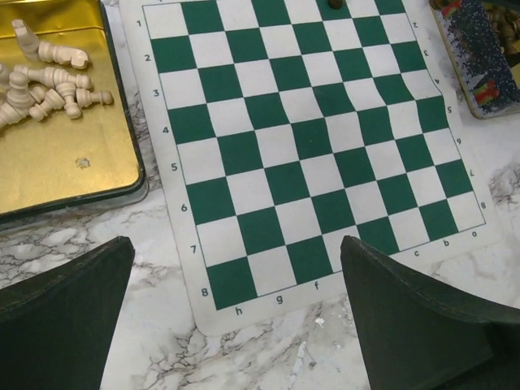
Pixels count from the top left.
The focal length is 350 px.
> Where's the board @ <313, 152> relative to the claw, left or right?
Right
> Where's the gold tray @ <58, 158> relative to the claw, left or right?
Left
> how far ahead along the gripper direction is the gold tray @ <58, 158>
Approximately 13.4 cm
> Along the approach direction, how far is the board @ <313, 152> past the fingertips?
Approximately 17.6 cm
